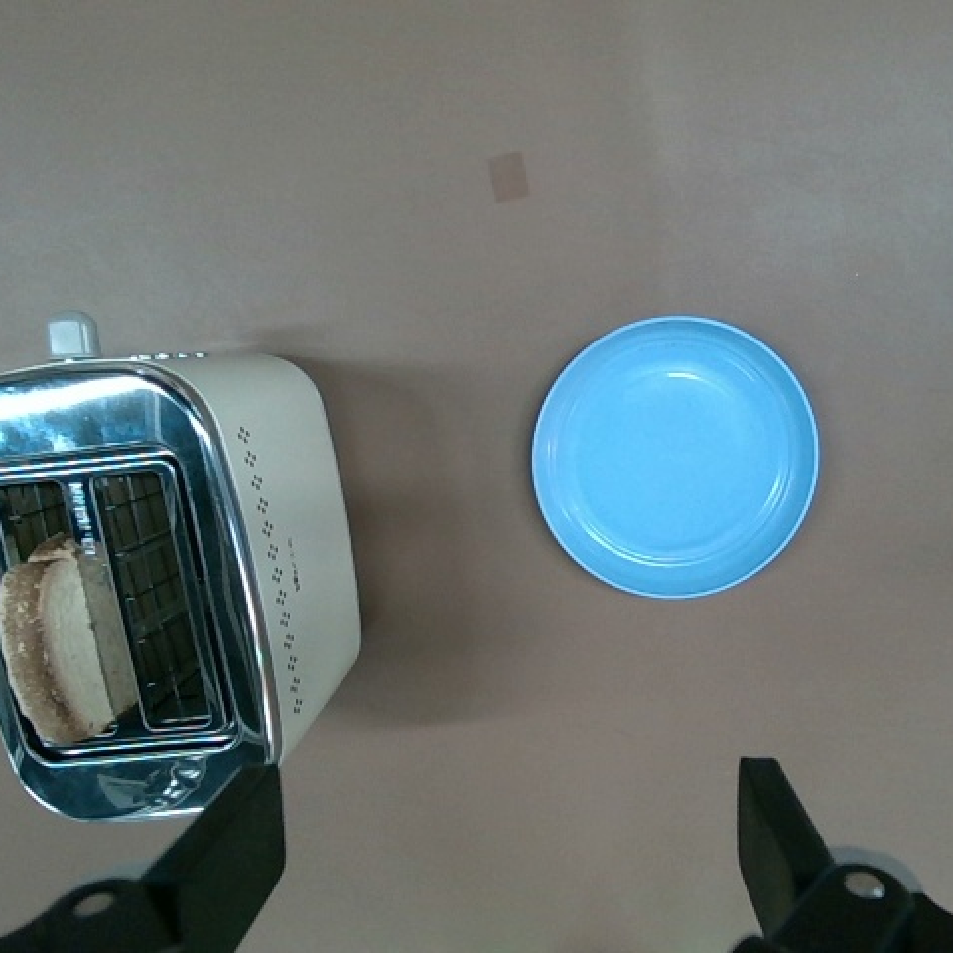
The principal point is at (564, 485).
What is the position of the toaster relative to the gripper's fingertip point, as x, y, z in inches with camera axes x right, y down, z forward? (-7.1, -2.8, 8.5)
